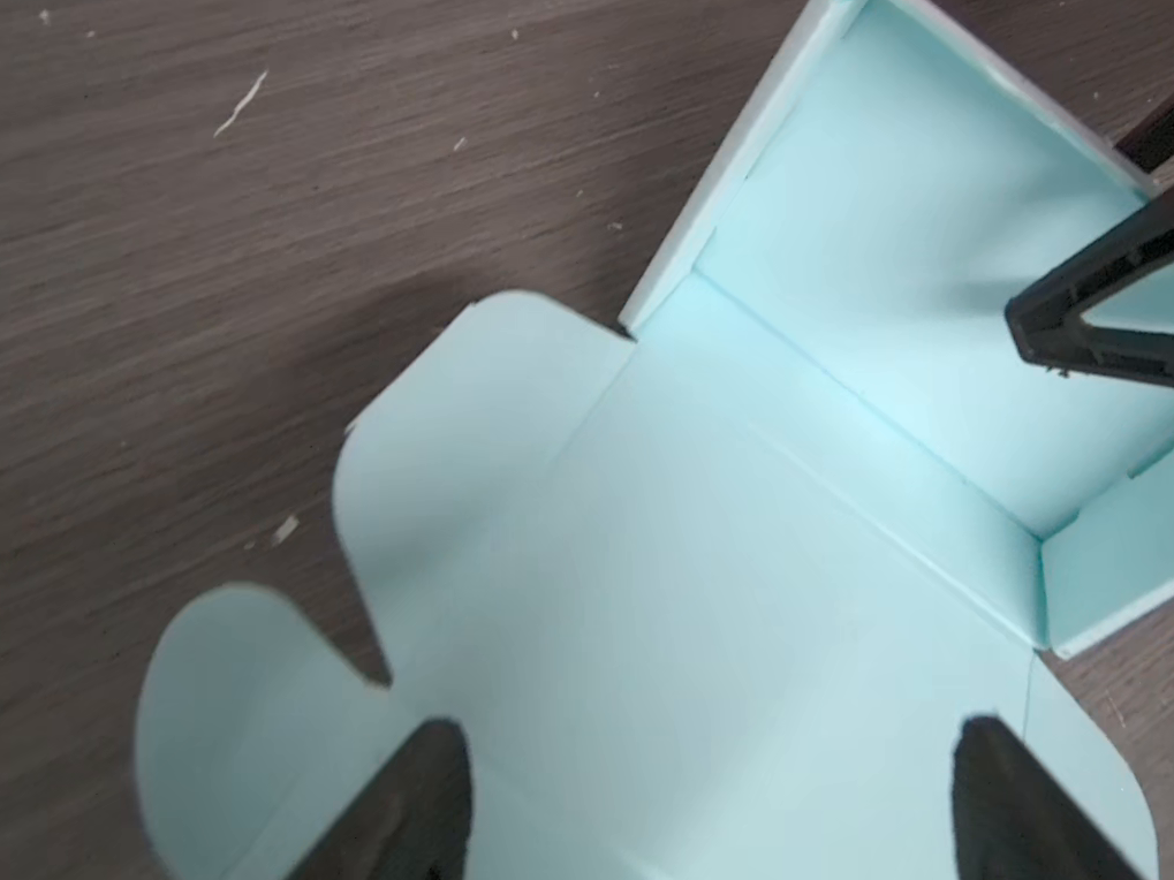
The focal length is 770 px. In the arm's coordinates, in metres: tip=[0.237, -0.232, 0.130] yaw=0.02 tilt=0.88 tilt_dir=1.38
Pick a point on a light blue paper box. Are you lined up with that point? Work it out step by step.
Light blue paper box: pixel (724, 547)
Spot straight below the gripper: (583, 714)
Offset right in the image: about 0.028 m
Offset up in the image: about 0.035 m
Image right, in the arm's axes = (cos(yaw), sin(yaw)) = (cos(0.02), sin(0.02)) = (1.000, 0.020)
Image up, in the arm's axes = (-sin(yaw), cos(yaw)) = (-0.020, 1.000)
Move = offset right * image right + offset up * image up = 0.028 * (1.000, 0.020) + 0.035 * (-0.020, 1.000) = (0.027, 0.036) m
Goal = tip + move = (0.237, -0.232) + (0.027, 0.036) = (0.264, -0.196) m
Length of the move = sqrt(0.027^2 + 0.036^2) = 0.045 m
Lined up (within 0.02 m)? 0.045 >= 0.02, so no
